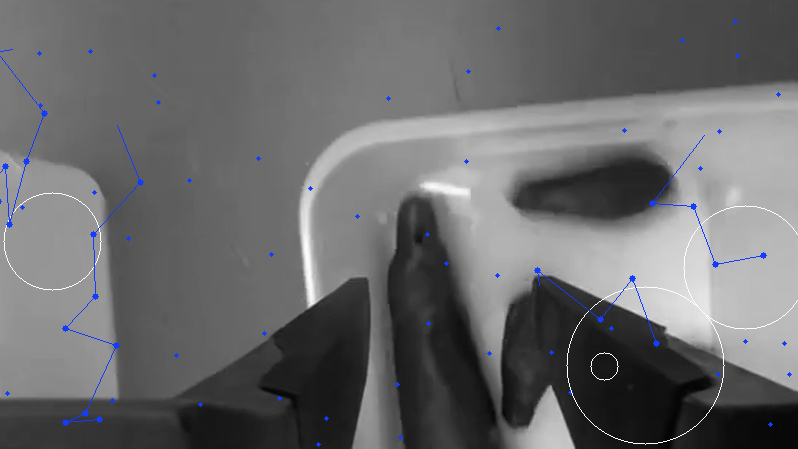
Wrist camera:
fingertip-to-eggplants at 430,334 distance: 72 mm
